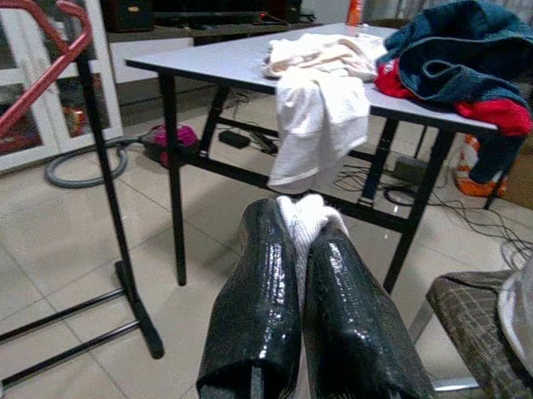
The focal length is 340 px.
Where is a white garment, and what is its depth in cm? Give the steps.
Position in the image: (322, 107)
Opposite edges: (315, 189), (325, 73)
Size in the image = √((325 - 315)² + (189 - 73)²) = 116 px
Real size ≈ 20.6 cm
Distance from the camera = focal length × real size / size in the image = 340 × 20.6 / 116 = 60.4 cm
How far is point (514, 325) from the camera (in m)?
0.48
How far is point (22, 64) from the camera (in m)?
1.40
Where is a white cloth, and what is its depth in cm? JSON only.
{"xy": [515, 298], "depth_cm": 51.4}
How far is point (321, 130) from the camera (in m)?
0.56
